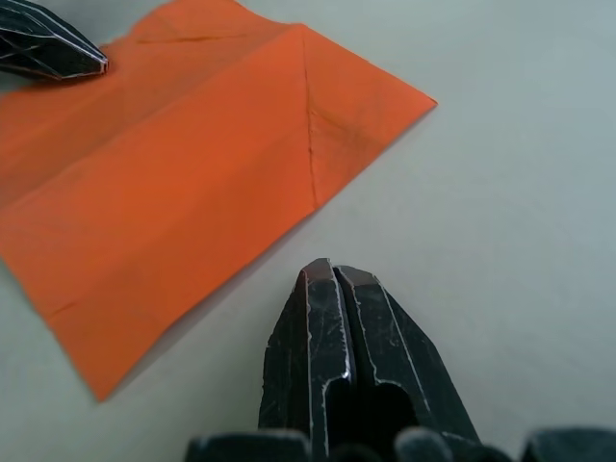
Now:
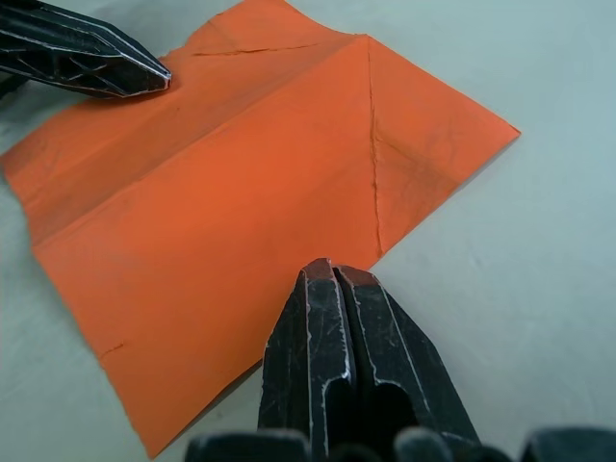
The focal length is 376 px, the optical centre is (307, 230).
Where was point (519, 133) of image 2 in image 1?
[436, 103]
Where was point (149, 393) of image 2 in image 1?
[98, 344]
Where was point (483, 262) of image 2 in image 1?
[407, 209]
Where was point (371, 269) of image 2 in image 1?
[308, 221]
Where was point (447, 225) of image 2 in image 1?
[375, 181]
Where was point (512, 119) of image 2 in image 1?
[430, 92]
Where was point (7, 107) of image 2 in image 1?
out of view
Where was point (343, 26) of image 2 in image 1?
[280, 16]
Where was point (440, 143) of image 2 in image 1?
[368, 113]
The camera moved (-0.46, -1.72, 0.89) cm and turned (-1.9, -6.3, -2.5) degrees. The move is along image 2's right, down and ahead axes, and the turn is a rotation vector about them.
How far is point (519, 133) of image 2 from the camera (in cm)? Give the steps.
In image 1: (436, 103)
Lens distortion: small
Corrected for the turn = (436, 103) rotated by (1.9, 6.3, 2.5) degrees = (492, 90)
Shift in y = 90 - 133 = -43 px
Pixels from centre = 90 - 230 = -140 px
Depth = (focal length * move down - pixels from centre * move ahead) / shift = (376 * (-1.72) - (-140) * 0.89) / (-43) = (-646.72 - (-124.6)) / (-43) = -522.12 / (-43) = 12.1 cm
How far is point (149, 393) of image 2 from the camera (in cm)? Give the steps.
In image 1: (98, 344)
Lens distortion: small
Corrected for the turn = (98, 344) rotated by (1.9, 6.3, 2.5) degrees = (147, 317)
Shift in y = 317 - 393 = -76 px
Pixels from centre = 317 - 230 = 87 px
Depth = (focal length * move down - pixels from centre * move ahead) / shift = (376 * (-1.72) - 87 * 0.89) / (-76) = (-646.72 - 77.43) / (-76) = -724.15 / (-76) = 9.5 cm
